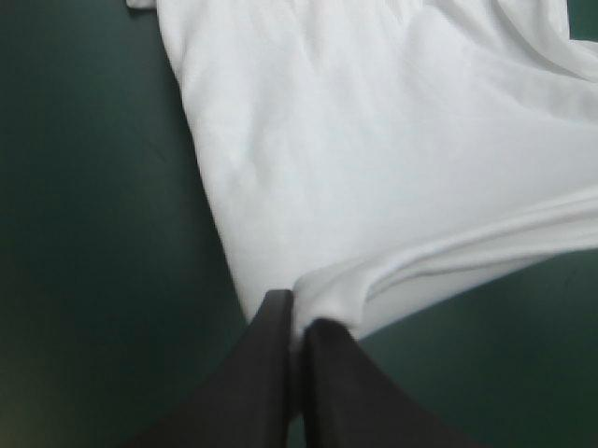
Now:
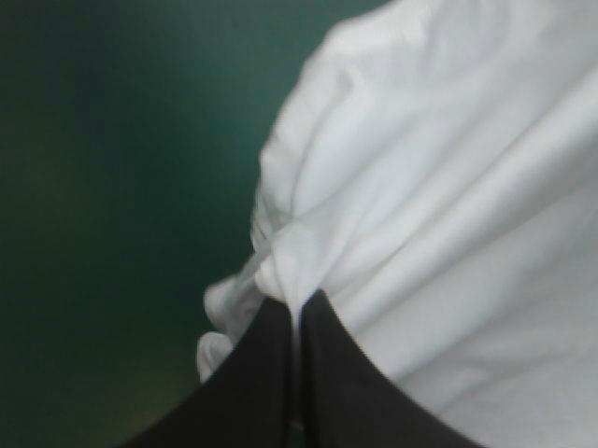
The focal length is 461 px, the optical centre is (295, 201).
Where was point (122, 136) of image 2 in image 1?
[55, 129]
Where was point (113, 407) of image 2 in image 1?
out of view
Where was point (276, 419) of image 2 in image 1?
on the gripper
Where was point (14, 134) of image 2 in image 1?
out of view
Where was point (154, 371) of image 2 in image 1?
[42, 377]
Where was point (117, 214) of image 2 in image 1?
[32, 207]
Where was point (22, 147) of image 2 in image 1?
out of view
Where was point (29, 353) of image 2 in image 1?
out of view
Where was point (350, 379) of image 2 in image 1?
on the gripper
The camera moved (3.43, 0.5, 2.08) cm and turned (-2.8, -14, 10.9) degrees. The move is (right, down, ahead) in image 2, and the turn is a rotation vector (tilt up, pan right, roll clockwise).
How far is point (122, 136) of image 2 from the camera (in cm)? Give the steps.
In image 1: (55, 129)
Lens distortion: small
Without the rotation = (55, 129) rotated by (2.8, 14, -10.9) degrees = (173, 146)
Disparity in x = 173 - 122 = 51 px
Pixels from centre = 173 - 295 = -122 px
Depth = (focal length * move right - pixels from centre * move ahead) / disparity = (461 * 3.43 - (-122) * 2.08) / 51 = (1581.23 - (-253.76)) / 51 = 1834.99 / 51 = 36.0 cm
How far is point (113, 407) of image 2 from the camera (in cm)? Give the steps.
In image 1: out of view, so can't triangulate
Depth by eye ≈ 33.1 cm
